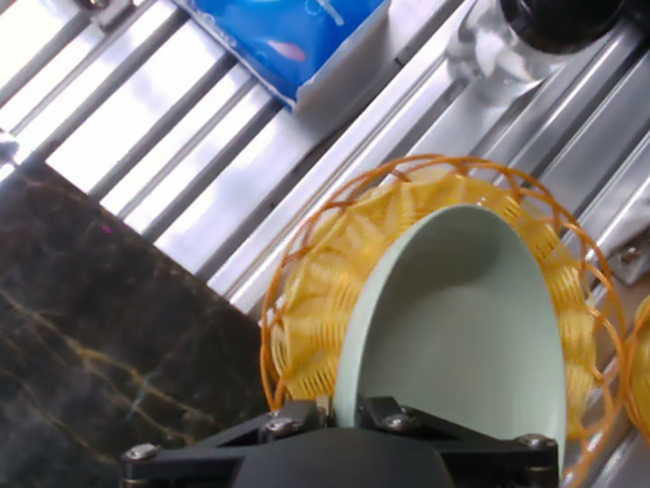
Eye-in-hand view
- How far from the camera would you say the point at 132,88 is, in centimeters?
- Close to 38 centimeters.
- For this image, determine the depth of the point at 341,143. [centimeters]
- That's 39 centimeters.
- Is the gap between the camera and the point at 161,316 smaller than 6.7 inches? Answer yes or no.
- no
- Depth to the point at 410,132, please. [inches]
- The depth is 16 inches.
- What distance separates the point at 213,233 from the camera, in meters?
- 0.38 meters.
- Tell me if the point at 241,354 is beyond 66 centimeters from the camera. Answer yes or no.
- no
